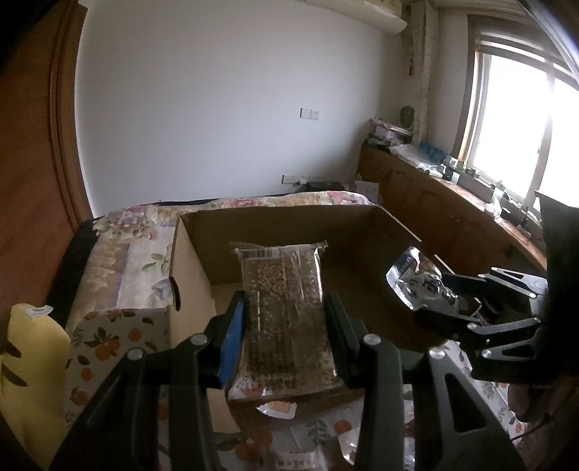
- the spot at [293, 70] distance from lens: 137.4 centimeters.
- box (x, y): [279, 221]
